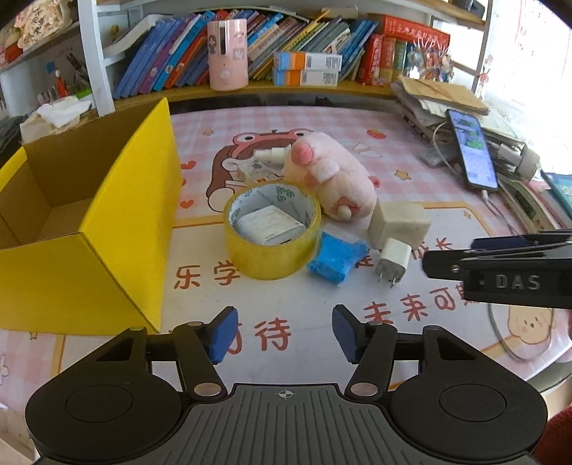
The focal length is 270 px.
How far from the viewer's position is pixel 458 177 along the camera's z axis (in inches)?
14.56

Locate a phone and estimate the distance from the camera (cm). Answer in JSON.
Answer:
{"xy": [472, 150], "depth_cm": 34.7}

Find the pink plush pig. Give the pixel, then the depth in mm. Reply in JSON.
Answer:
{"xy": [329, 175], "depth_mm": 244}

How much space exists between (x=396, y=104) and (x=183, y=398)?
0.689 metres

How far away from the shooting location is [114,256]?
134 mm

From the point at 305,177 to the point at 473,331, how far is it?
0.221 meters

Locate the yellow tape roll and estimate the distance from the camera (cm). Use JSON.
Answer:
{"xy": [272, 233], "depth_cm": 21.8}

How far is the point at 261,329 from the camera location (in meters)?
0.201

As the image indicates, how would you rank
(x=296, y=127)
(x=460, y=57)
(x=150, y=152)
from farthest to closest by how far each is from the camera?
(x=460, y=57), (x=296, y=127), (x=150, y=152)

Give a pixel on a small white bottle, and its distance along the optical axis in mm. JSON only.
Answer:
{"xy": [270, 155], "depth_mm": 329}

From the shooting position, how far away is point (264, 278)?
0.230 meters

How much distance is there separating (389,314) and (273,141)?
1.043ft

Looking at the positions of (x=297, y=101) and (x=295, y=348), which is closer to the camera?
(x=295, y=348)

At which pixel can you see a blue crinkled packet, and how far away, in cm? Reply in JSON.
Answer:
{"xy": [336, 259], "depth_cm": 22.6}

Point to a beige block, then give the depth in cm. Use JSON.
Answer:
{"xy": [399, 222], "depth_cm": 23.1}

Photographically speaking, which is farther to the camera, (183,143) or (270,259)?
(183,143)

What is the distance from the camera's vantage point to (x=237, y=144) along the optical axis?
0.396 metres

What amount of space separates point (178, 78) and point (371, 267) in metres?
0.609

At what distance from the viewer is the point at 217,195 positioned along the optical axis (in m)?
0.308

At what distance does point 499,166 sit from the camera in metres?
0.344

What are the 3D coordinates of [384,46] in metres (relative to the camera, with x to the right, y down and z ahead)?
(0.255, -0.527, 0.519)

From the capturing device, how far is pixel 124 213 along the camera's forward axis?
15.2 cm

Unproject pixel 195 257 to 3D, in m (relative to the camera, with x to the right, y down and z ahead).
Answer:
(-0.088, 0.009, 0.246)
